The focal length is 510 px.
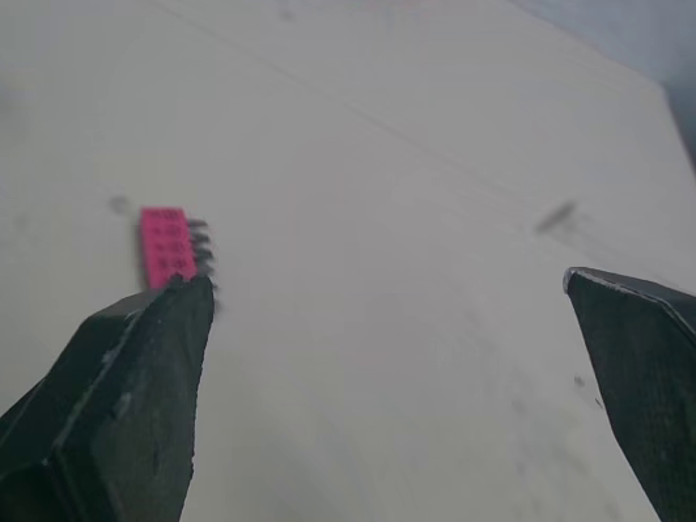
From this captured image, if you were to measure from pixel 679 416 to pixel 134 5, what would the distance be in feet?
1.182

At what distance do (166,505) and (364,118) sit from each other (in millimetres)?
301

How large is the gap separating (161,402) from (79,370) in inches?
0.52

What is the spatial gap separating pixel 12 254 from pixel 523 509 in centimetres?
20.3

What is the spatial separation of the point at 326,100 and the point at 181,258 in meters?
0.185

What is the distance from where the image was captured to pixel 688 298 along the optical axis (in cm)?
7.2

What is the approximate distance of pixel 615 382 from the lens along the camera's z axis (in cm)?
8.5

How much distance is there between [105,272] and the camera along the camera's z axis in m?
0.186

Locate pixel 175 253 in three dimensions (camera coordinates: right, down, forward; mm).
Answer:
(-65, -3, 194)

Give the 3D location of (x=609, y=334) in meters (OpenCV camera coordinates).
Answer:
(0.043, 0.012, 0.085)

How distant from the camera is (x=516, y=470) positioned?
0.656 feet

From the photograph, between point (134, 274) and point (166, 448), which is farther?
point (134, 274)

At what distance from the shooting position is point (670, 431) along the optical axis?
71mm

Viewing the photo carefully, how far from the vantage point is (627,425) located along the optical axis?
0.268ft

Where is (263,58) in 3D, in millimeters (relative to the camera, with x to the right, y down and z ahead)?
(-57, -137, 342)

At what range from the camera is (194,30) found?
13.05 inches

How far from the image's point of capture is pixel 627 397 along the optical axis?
0.267 ft

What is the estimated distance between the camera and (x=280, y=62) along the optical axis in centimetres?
34.8
